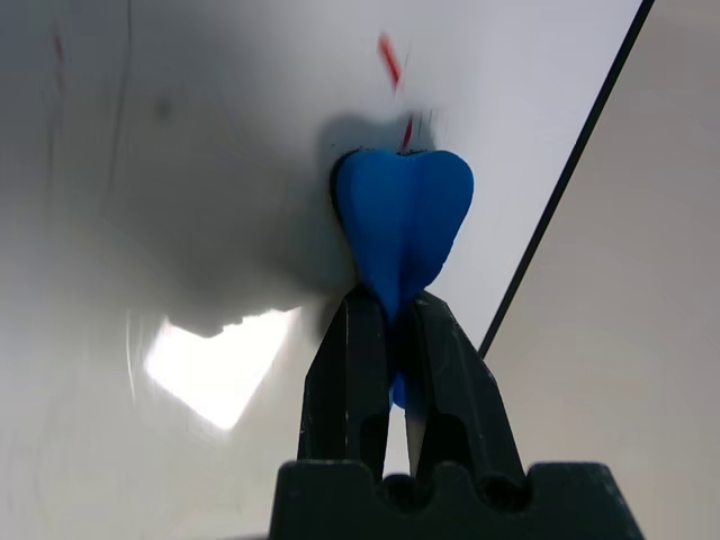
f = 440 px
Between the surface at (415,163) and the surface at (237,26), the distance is 51 millimetres.
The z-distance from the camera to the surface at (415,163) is 111 millimetres.
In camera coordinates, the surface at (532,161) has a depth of 145 millimetres.
